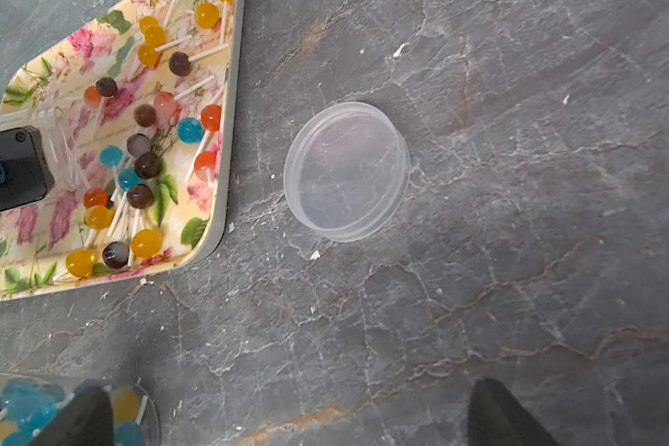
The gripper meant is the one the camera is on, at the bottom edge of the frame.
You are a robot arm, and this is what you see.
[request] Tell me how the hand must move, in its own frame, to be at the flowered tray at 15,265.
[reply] You'd move 7.8 in to the left, 5.0 in down and 8.0 in forward.
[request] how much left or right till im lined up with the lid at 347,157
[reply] About 1.0 in to the right.
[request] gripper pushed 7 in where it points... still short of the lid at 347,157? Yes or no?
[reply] no
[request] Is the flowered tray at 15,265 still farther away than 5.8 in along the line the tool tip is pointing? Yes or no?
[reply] yes
